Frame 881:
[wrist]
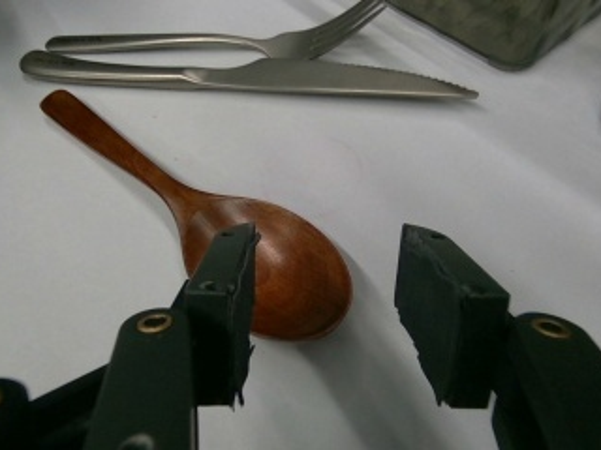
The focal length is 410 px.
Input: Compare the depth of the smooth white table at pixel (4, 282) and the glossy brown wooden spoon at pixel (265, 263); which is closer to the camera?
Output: glossy brown wooden spoon
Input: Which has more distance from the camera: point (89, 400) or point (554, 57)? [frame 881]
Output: point (554, 57)
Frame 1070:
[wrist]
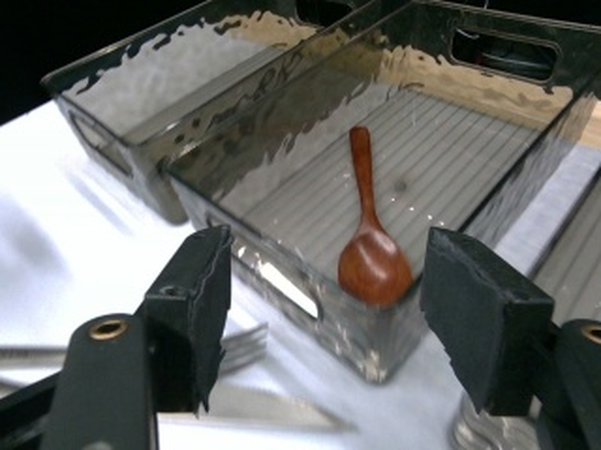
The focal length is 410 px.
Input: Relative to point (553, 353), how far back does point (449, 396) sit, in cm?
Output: 13
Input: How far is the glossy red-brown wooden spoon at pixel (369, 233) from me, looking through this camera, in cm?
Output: 25
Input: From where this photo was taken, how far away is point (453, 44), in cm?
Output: 34
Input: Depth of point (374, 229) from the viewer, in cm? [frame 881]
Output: 14
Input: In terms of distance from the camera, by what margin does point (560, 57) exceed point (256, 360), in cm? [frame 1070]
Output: 7
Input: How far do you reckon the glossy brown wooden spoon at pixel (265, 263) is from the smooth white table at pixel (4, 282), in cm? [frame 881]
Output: 11
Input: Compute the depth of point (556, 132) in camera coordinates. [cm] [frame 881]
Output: 15
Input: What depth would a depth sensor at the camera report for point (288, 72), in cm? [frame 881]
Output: 18
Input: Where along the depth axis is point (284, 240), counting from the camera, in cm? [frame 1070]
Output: 28
